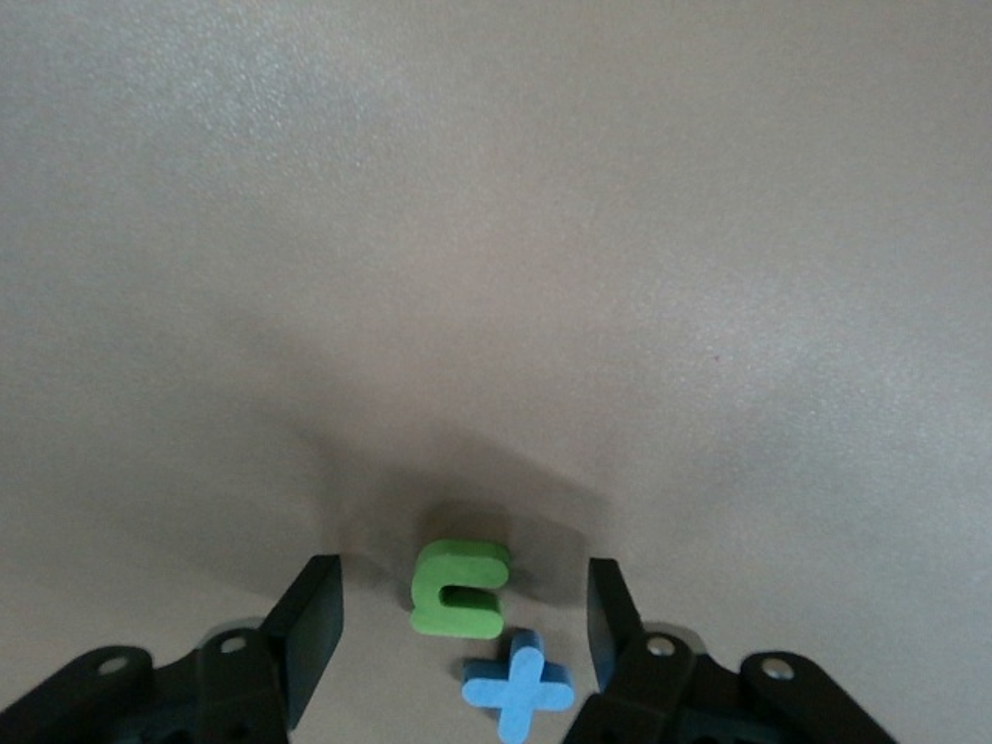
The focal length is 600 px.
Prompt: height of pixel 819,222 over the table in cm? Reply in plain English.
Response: Pixel 819,222 is 0.0 centimeters above the table.

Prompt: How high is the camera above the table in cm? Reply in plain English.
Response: The camera is 14.5 centimeters above the table.

